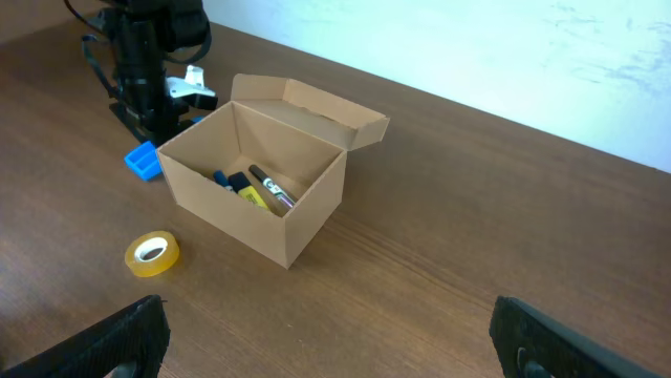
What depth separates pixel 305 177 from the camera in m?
0.505

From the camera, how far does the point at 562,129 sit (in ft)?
2.083

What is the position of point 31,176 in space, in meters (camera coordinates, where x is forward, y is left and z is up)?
(0.500, 0.446, 0.016)

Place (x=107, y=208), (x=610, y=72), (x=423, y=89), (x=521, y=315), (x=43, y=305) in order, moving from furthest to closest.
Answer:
(x=423, y=89)
(x=610, y=72)
(x=107, y=208)
(x=43, y=305)
(x=521, y=315)

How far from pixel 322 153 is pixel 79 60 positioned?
645 mm

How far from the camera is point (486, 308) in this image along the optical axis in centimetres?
40.3

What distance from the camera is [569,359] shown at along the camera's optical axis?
0.065 metres

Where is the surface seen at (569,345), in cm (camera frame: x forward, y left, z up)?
(6.6, -4.7, -3.1)

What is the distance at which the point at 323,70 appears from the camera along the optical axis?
756mm

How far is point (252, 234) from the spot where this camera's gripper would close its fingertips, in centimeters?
33.2

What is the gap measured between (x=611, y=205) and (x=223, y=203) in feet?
1.906

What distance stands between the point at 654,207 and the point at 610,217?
88mm

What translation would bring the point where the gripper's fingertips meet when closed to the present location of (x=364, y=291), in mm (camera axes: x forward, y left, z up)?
(314, -38, -89)

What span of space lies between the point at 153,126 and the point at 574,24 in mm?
648

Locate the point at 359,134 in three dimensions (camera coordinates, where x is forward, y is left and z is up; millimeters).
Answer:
(454, -35, 70)

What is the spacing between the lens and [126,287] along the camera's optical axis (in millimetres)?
395

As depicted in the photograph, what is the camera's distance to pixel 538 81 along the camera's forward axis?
603 mm

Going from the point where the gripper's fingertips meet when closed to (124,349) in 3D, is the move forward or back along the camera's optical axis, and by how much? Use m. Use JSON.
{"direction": "back", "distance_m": 0.020}

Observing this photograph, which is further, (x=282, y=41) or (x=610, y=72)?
(x=282, y=41)

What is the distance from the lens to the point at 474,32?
1.986ft

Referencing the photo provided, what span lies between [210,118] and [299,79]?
31.6 cm

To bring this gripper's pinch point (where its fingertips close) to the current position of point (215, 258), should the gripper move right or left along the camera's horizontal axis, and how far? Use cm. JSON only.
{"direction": "left", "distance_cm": 14.7}

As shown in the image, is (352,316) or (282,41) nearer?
(352,316)

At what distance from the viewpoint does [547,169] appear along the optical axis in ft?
1.898

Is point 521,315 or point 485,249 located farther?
point 485,249

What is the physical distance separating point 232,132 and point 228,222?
0.154 m

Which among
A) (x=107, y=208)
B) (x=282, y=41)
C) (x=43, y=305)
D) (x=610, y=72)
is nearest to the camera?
(x=43, y=305)
